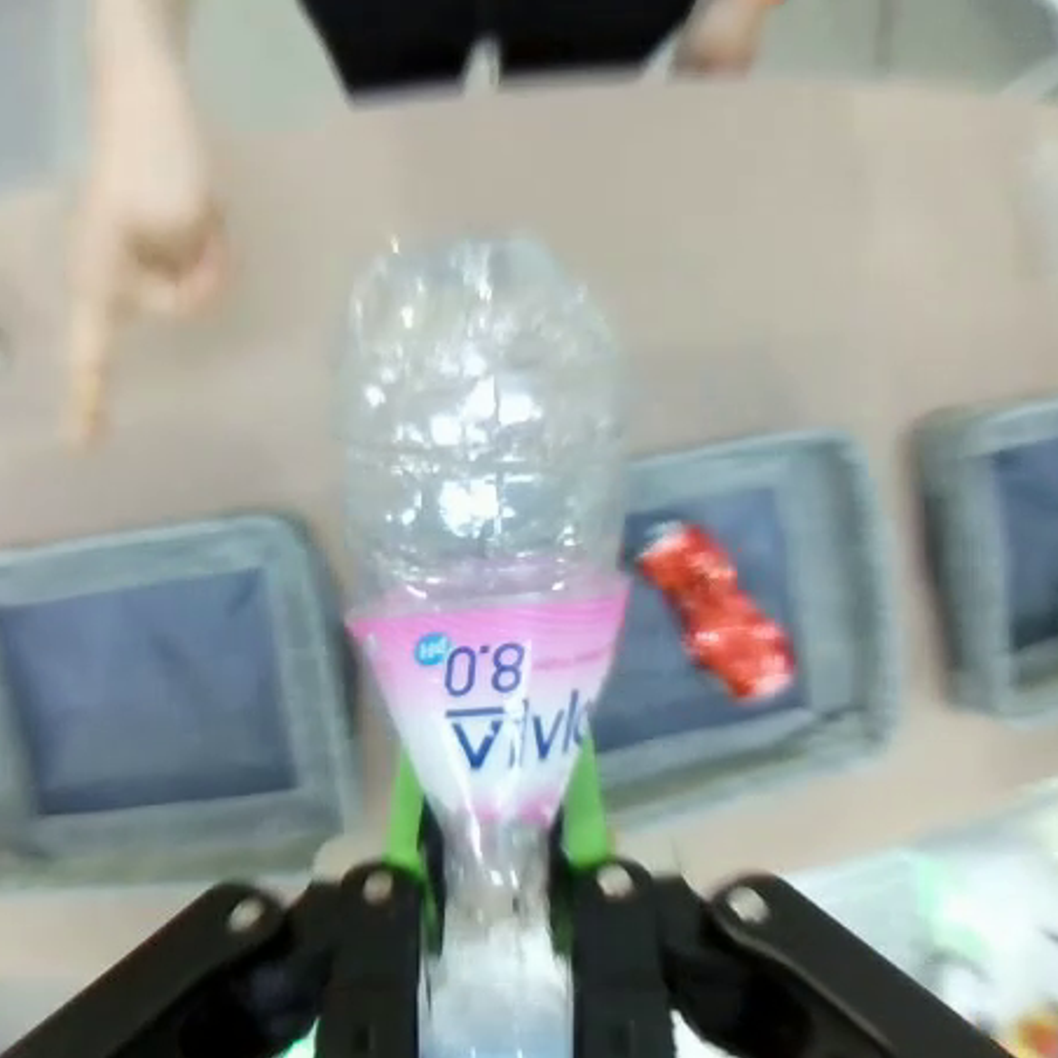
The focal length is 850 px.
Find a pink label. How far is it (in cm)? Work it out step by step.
Position in the image: (492, 686)
Opposite edges: (488, 603), (514, 817)
Span in pixels = √((514 - 488)² + (817 - 603)²) = 216 px
Actual span ≈ 3.0 cm
Depth = focal length × actual span / span in pixels = 850 × 3.0 / 216 = 11.8 cm
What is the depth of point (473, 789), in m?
0.115
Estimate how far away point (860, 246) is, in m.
0.555
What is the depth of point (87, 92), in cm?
138.1
